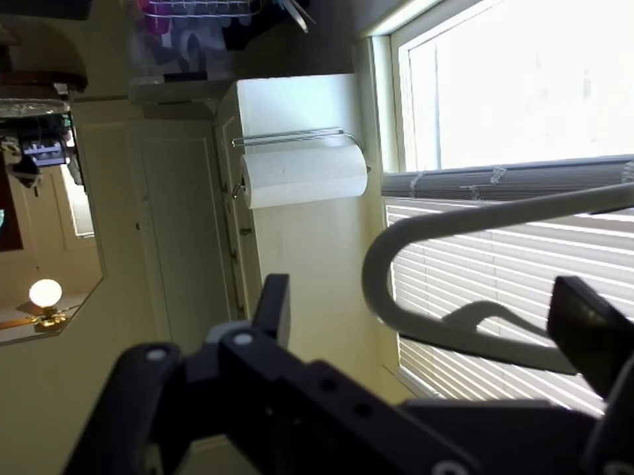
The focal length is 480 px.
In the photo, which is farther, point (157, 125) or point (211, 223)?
point (211, 223)

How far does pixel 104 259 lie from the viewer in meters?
2.054

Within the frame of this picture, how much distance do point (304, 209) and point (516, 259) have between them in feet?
1.996

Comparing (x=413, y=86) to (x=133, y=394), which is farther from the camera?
(x=413, y=86)

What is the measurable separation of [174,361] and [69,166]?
485.8cm

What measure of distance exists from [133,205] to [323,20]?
1.107m

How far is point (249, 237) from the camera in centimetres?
141.0

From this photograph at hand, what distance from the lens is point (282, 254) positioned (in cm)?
129.7

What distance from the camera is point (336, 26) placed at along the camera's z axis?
1363 millimetres

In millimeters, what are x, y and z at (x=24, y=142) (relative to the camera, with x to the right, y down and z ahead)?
(-2541, -829, 4265)

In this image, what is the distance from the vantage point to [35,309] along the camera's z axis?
13.924 ft

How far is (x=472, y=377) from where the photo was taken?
1003mm

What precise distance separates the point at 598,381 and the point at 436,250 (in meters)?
0.935

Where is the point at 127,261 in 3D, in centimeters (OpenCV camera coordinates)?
(-80.3, 10.2, 207.5)

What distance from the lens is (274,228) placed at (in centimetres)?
127.5

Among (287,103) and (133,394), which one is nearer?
(133,394)

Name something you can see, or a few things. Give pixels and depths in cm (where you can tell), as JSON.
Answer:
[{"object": "paper towel roll", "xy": [306, 175], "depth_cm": 115.9}, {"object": "pale coat hanger", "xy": [376, 270]}]

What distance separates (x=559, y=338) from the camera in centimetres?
15.2
